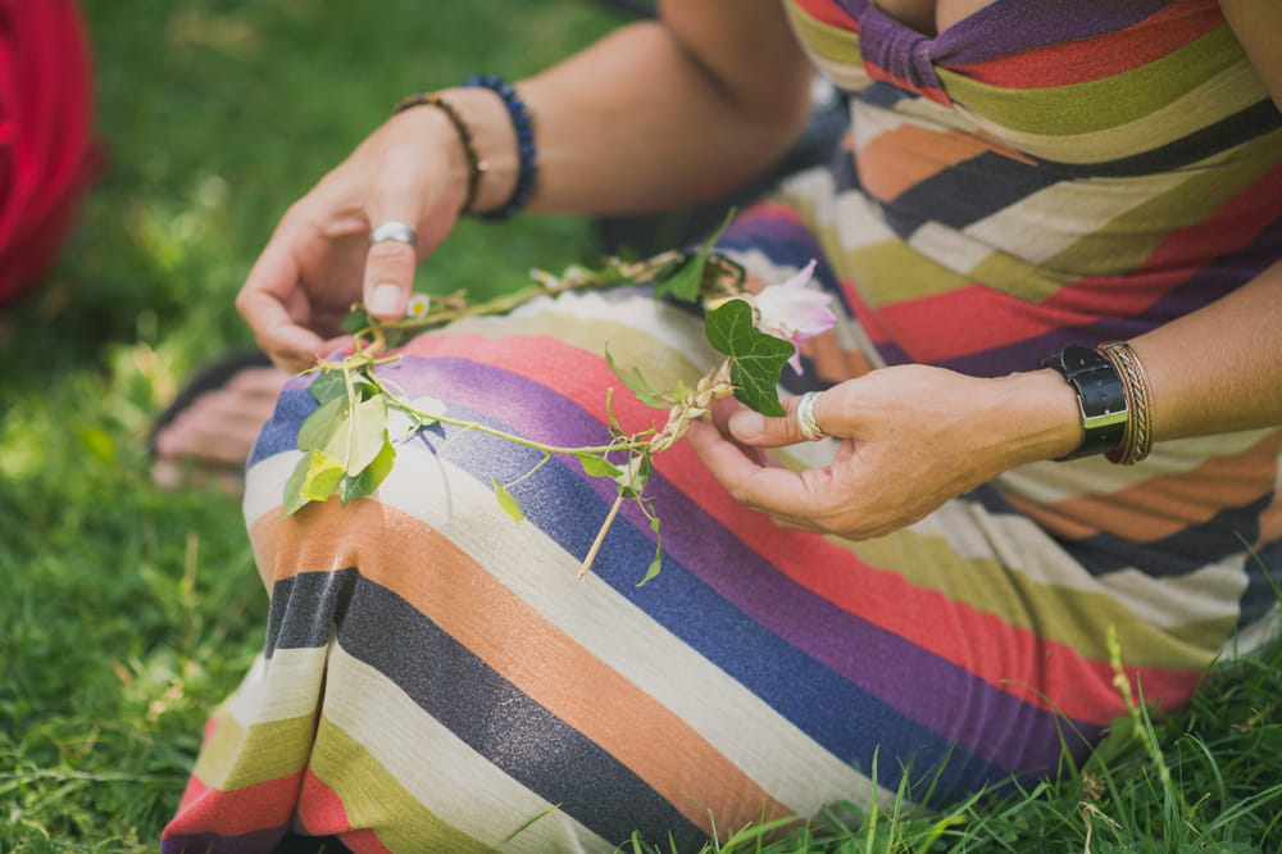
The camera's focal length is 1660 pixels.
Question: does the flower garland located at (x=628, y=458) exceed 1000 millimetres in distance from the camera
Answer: No

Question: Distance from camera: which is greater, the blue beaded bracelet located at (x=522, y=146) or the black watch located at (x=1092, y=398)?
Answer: The blue beaded bracelet

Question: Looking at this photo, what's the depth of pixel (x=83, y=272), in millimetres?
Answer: 1349 millimetres

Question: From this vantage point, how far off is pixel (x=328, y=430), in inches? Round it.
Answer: 30 inches

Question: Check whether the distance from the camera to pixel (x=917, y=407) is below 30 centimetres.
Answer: No

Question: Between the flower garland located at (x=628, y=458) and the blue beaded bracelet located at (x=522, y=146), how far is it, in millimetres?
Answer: 248 millimetres

